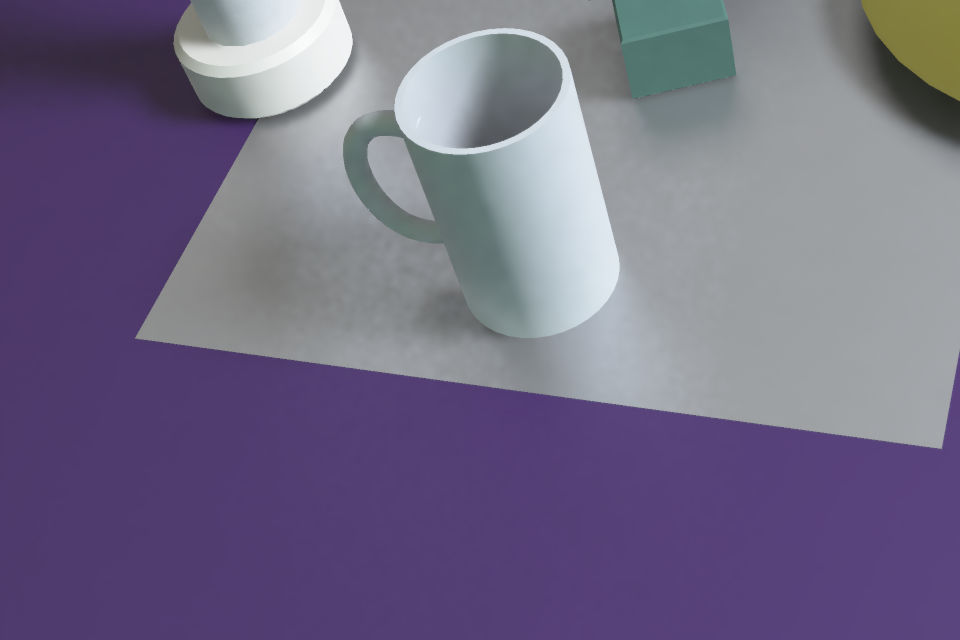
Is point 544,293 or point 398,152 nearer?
point 544,293

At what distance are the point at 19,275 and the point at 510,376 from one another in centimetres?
26.0

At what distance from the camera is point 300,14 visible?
73.3 centimetres

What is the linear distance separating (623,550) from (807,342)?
11.2cm

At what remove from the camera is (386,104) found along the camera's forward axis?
2.396 feet

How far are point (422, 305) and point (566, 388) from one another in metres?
0.082

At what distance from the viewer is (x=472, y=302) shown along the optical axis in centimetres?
61.9

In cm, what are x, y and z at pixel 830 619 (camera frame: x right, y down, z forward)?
(11.9, 10.1, 50.8)

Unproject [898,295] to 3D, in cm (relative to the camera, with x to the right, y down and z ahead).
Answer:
(16.3, -1.0, 58.6)

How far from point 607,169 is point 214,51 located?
8.14 inches

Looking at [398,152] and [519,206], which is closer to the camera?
[519,206]

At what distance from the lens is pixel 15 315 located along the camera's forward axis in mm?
699

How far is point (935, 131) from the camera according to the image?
0.635 meters

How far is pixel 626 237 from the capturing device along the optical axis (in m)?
0.639

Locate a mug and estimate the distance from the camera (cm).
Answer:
(506, 192), 55.1 cm

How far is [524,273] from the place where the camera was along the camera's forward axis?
585 millimetres

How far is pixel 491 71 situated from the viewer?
23.22 inches
